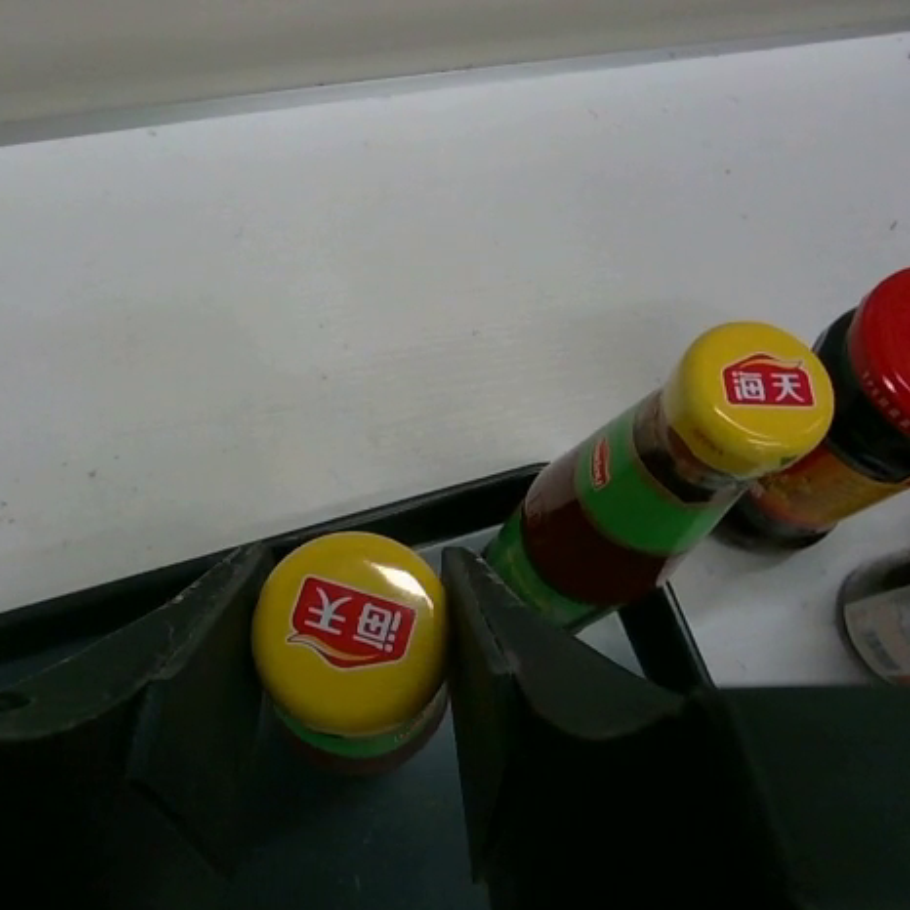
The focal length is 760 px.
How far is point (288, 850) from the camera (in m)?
0.293
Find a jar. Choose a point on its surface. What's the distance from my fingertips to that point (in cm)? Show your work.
Where the fingertips would meet: pixel (355, 564), depth ≈ 14.9 cm
Jar: pixel (600, 528), depth ≈ 21.3 cm
Forward = object depth − fingertip depth = 21.3 − 14.9 = 6.4 cm
Right of the fingertips ≈ 6.6 cm
Down from the fingertips ≈ -0.3 cm
Total distance = √(forward² + right² + down²) = √(6.4² + 6.6² + (-0.3)²) = 9.2 cm
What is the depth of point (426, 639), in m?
0.122
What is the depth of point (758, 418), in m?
0.156
